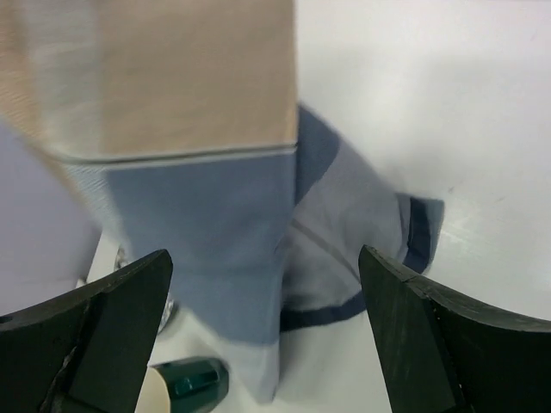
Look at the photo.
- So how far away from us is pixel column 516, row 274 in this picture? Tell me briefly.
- 29.3 cm or so.
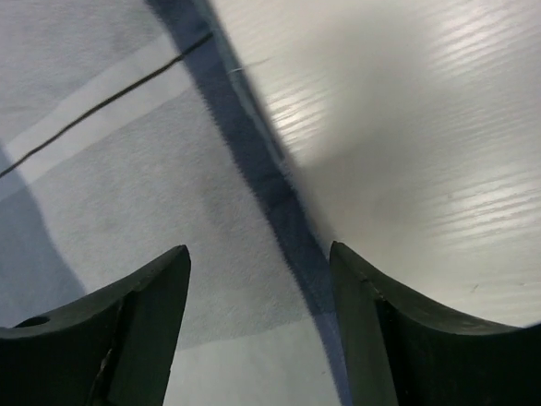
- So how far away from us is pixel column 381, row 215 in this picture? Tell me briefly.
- 17.9 cm or so.
